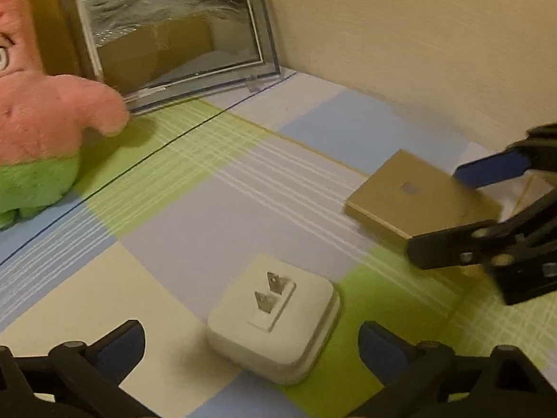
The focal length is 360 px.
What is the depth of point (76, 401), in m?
0.071
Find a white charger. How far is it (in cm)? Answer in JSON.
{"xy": [271, 323], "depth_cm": 17.8}
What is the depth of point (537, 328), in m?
0.176
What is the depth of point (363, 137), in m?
0.311
